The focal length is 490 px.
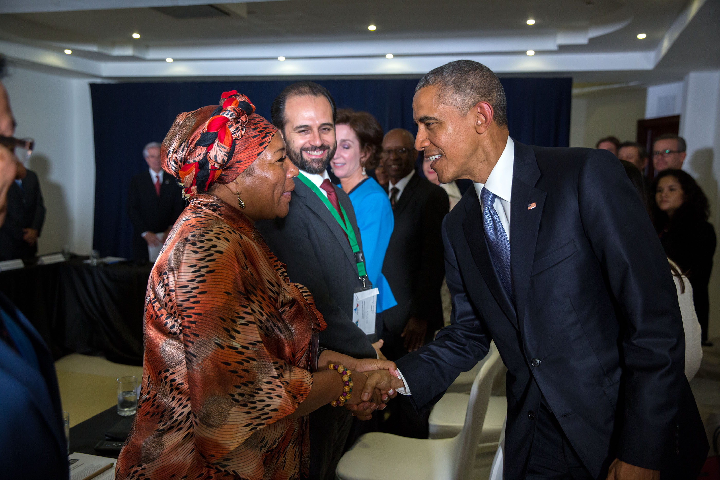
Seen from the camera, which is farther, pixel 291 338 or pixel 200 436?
pixel 291 338

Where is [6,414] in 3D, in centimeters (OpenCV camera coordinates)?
(-47, 23, 65)

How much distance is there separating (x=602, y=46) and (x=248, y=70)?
184 inches

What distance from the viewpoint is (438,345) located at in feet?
5.84

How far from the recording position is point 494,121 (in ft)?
4.85

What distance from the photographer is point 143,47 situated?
6922 mm

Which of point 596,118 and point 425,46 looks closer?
point 425,46

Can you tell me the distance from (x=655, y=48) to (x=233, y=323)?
6.75 metres

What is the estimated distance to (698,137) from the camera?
6.44 metres

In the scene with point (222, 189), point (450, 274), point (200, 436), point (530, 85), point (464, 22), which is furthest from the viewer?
point (530, 85)

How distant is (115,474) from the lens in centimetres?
121

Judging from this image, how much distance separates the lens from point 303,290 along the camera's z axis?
151 centimetres

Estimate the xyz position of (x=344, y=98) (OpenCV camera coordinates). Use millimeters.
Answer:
(-219, -2065, 7133)

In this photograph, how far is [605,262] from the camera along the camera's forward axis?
1.21 meters

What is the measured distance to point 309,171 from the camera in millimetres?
2041

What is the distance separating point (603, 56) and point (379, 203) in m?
5.05

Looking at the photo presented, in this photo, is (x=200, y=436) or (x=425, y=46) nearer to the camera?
(x=200, y=436)

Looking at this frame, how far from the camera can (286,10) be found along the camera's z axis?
198 inches

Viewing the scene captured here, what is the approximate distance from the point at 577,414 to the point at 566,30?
550 centimetres

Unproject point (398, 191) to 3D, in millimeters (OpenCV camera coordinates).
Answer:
(279, -356, 3588)

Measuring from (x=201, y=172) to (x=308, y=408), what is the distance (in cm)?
65

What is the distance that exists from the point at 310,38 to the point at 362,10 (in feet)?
4.40

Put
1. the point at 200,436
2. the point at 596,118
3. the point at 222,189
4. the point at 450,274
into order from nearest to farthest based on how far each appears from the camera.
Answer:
the point at 200,436 < the point at 222,189 < the point at 450,274 < the point at 596,118
